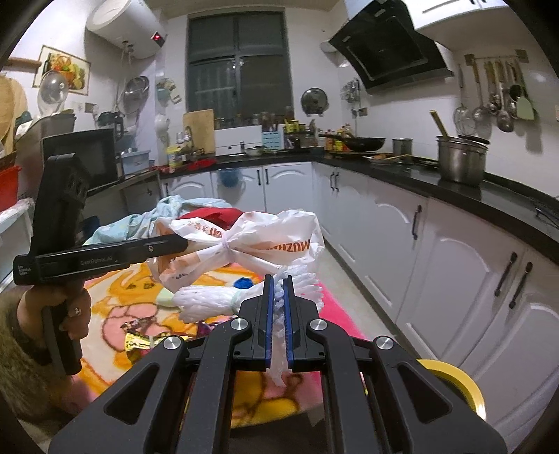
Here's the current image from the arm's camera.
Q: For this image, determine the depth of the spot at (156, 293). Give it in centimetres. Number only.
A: 43.3
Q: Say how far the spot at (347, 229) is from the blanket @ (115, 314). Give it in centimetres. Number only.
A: 124.1
